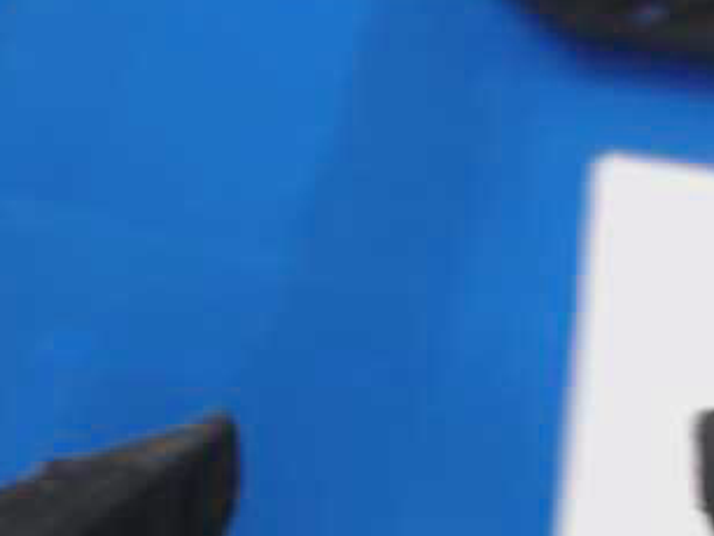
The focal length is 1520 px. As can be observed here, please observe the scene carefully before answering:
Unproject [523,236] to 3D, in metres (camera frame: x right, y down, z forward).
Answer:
(0.060, -0.011, 0.545)

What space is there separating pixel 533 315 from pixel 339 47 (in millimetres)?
179

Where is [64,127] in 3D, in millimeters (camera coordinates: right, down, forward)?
(-111, -53, 596)

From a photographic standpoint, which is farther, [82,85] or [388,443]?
[82,85]

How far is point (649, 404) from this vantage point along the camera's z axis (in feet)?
1.577

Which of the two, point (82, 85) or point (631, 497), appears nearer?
point (631, 497)

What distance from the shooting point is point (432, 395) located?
48.6 centimetres

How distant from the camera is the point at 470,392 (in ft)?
1.596

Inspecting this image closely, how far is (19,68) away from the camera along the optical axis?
62.8 centimetres

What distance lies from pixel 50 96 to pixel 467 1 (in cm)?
18.4

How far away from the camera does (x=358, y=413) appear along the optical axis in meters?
0.480

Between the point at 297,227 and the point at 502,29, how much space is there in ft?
0.518

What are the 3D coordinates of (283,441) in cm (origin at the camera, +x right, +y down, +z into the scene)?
(-2.3, 5.4, 47.1)

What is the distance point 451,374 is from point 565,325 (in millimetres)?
46

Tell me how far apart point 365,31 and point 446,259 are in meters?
0.153

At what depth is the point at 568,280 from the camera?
1.727 feet

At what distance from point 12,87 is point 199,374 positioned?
0.182 meters

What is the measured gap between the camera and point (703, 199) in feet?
1.837

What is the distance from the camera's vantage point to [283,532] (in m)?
0.445

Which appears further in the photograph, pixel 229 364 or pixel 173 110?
pixel 173 110

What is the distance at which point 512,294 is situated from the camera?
521 mm
